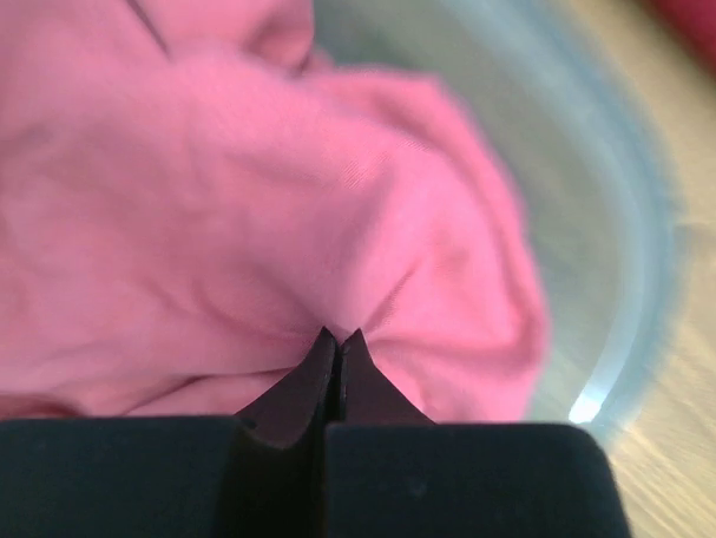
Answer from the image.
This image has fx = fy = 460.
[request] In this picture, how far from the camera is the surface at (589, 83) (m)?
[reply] Roughly 0.220 m.
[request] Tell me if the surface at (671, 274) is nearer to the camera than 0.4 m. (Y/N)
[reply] Y.
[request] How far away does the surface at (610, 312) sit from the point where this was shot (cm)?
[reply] Roughly 23.6 cm.
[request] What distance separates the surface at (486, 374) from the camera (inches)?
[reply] Roughly 6.5 in.
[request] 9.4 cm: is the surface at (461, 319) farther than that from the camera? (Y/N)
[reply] Y.
